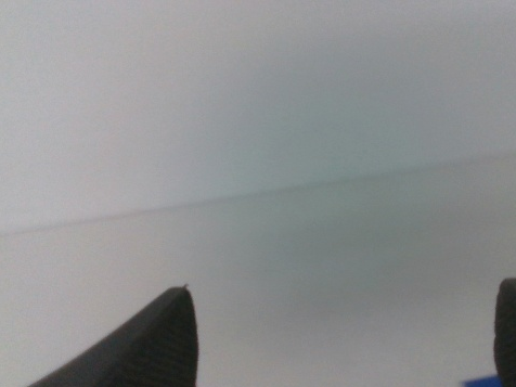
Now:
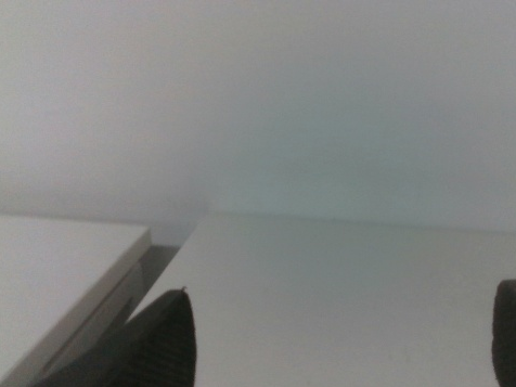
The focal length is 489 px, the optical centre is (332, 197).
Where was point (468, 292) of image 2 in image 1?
[311, 291]
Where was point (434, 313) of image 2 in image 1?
[275, 338]
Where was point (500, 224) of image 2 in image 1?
[341, 181]
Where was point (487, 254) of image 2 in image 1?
[330, 226]
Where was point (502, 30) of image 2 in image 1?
out of view
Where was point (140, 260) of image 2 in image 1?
out of view
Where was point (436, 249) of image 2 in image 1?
[276, 234]
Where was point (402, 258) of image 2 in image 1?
[239, 258]
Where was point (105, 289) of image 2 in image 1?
out of view
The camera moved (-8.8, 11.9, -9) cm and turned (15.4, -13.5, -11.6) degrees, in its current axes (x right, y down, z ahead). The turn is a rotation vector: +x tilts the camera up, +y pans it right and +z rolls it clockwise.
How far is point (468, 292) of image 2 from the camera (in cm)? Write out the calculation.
In image 1: (311, 291)
Lens distortion: small
Without the rotation = (311, 291) rotated by (-15.4, 13.5, 11.6) degrees = (396, 446)
Disparity in y = 446 − 292 = 154 px
Pixels from centre = 446 − 197 = 249 px
Depth = (focal length × move down − pixels from centre × move ahead) / disparity = (489 × 11.9 − 249 × (-9)) / 154 = (5819.1 − (-2241)) / 154 = 8060.1 / 154 = 52.3 cm
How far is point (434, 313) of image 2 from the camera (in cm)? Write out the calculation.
In image 1: (275, 338)
Lens distortion: small
Without the rotation = (275, 338) rotated by (-15.4, 13.5, 11.6) degrees = (346, 490)
Disparity in y = 490 − 313 = 177 px
Pixels from centre = 490 − 197 = 293 px
Depth = (focal length × move down − pixels from centre × move ahead) / disparity = (489 × 11.9 − 293 × (-9)) / 177 = (5819.1 − (-2637)) / 177 = 8456.1 / 177 = 47.8 cm
